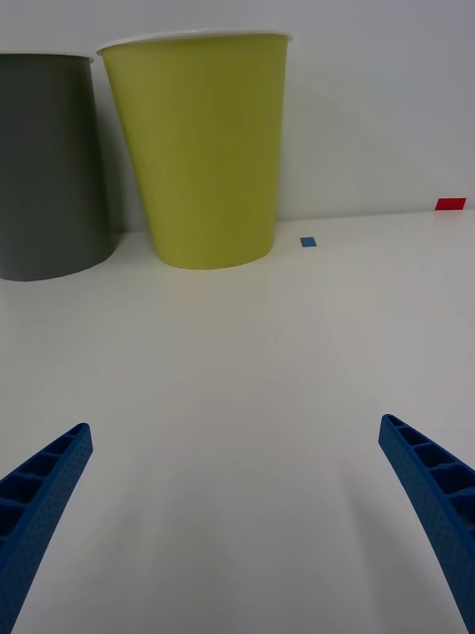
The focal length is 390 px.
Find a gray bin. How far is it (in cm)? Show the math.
Pixel: (53, 205)
Opposite edges: (56, 54), (56, 276)
Span in pixels = 276 - 54 = 222 px
True span ≈ 23.5 cm
Depth = focal length · true span / span in pixels = 390 · 23.5 / 222 = 41.3 cm
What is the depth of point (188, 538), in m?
0.183
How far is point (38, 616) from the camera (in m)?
0.159
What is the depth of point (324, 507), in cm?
19.1
